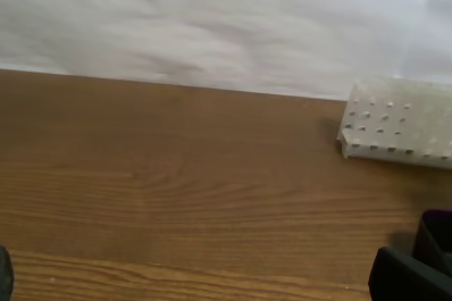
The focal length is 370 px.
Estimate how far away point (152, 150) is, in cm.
45.6
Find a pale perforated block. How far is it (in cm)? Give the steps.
Position in the image: (418, 124)
Edge pixels: (416, 164), (427, 83)
Size in the image = √((427 − 416)² + (164 − 83)²) = 82 px
Actual size ≈ 10.2 cm
Depth = focal length × actual size ÷ size in the image = 370 × 10.2 ÷ 82 = 46.0 cm
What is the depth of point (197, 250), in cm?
32.4
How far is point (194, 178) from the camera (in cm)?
41.3
